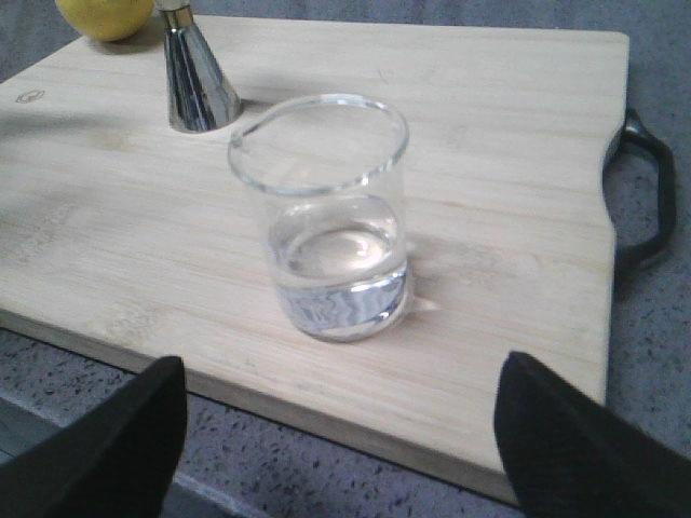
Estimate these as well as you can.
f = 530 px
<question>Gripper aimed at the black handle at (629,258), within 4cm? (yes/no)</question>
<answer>No.</answer>
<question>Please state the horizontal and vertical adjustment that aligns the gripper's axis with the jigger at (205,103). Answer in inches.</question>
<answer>Left: 2.8in / up: 1.8in.</answer>
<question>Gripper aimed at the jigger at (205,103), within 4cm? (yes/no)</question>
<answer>No.</answer>
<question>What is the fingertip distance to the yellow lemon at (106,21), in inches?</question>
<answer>13.3in.</answer>
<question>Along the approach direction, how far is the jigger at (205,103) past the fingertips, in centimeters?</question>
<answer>18.1cm.</answer>
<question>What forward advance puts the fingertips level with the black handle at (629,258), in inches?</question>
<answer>2.9in.</answer>
